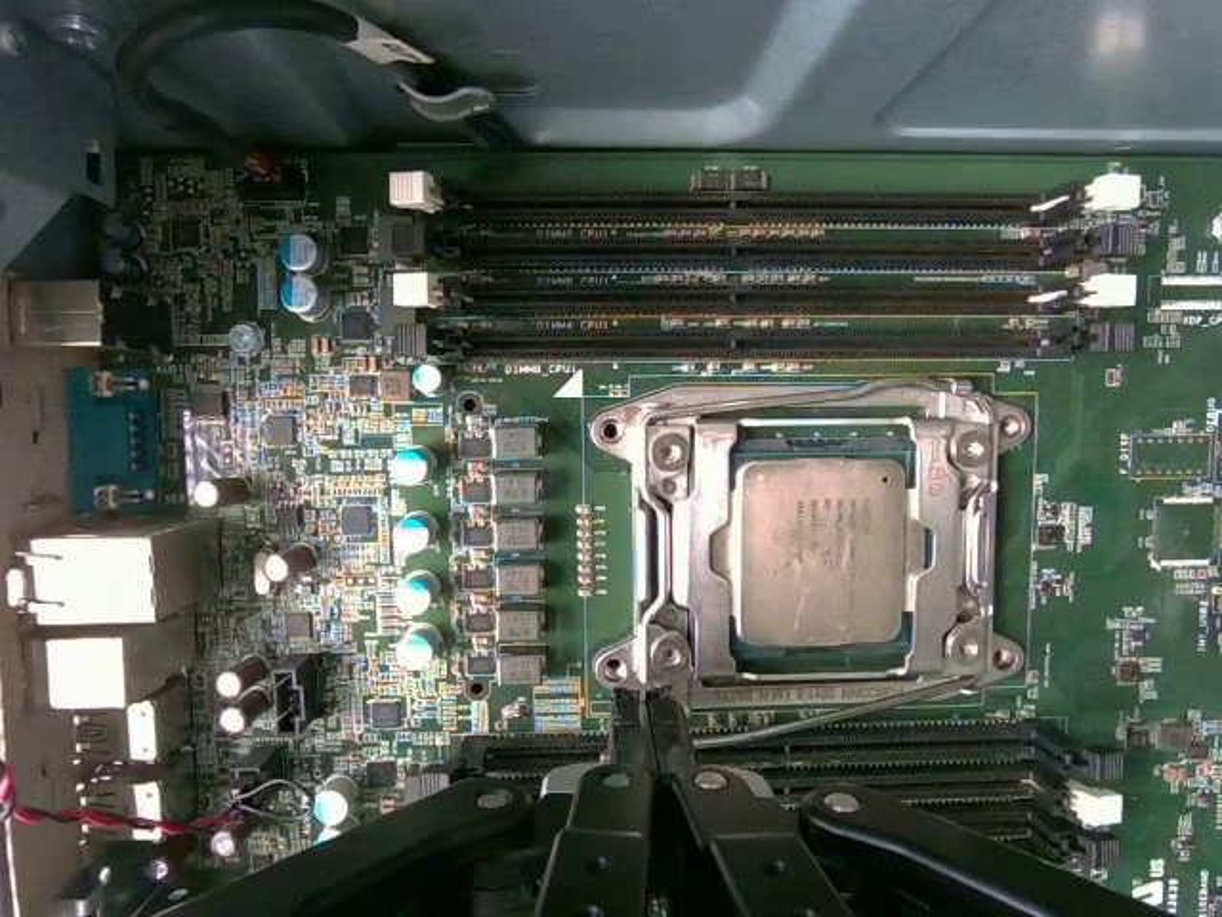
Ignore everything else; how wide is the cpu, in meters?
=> 0.040 metres
